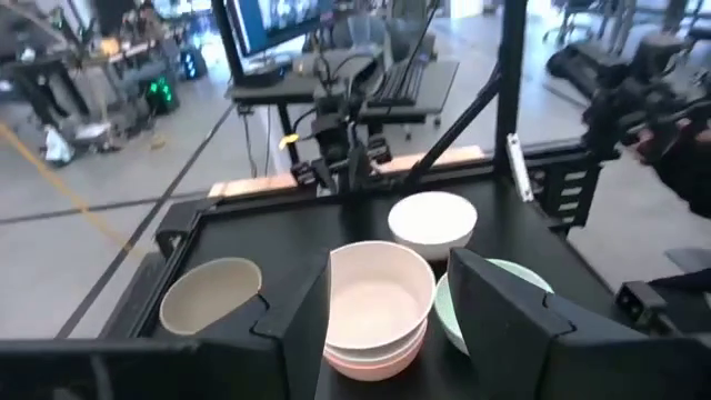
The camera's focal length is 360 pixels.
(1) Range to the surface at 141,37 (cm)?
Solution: approx. 457.5 cm
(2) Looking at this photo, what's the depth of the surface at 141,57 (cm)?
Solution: approx. 463.1 cm
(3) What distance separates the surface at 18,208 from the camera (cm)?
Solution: approx. 313.7 cm
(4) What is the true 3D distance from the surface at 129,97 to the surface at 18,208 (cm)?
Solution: approx. 193.8 cm
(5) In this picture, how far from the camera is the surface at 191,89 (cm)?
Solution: approx. 553.7 cm
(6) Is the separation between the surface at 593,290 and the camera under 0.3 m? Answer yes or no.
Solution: no
